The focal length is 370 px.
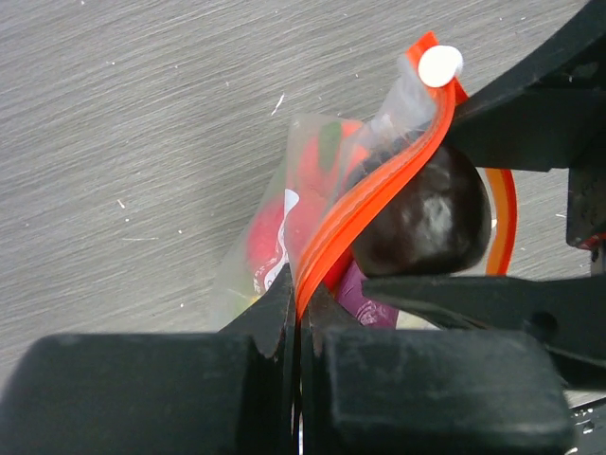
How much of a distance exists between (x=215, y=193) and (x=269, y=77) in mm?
128

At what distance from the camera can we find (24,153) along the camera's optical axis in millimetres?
376

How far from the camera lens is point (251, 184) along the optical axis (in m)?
0.367

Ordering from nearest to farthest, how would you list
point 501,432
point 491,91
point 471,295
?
point 501,432 → point 471,295 → point 491,91

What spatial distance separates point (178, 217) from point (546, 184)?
362 mm

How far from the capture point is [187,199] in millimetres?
369

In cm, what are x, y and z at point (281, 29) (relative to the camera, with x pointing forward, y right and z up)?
(37.0, -2.2, 19.9)

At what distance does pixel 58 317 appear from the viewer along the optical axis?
0.370m

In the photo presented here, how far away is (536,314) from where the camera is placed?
0.097m

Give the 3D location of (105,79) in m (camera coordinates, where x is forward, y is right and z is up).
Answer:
(0.375, -0.202, 0.153)

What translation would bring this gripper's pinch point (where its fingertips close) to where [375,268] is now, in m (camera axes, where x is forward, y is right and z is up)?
(0.006, 0.032, 0.000)

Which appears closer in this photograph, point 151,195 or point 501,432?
point 501,432

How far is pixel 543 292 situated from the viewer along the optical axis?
0.097m

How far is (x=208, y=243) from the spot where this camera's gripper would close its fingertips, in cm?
23.6

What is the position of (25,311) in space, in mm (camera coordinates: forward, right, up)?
(371, -282, -83)

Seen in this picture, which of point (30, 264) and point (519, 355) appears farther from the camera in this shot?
point (30, 264)

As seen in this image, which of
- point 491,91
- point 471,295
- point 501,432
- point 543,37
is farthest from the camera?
point 543,37

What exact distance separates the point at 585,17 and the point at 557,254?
29.9cm

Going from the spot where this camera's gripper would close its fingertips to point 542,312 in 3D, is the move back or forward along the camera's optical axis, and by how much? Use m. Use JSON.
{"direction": "back", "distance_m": 0.054}

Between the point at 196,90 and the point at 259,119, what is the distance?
0.234 feet

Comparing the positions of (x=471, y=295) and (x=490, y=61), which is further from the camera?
(x=490, y=61)

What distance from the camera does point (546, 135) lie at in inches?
5.84

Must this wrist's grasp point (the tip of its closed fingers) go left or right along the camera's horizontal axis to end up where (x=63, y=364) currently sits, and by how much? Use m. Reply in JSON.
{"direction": "left", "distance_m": 0.019}

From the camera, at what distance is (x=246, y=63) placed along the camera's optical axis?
37.0cm

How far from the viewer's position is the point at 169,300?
0.367 metres

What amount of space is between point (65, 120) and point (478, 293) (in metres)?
0.416

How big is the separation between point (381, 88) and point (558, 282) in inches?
12.19
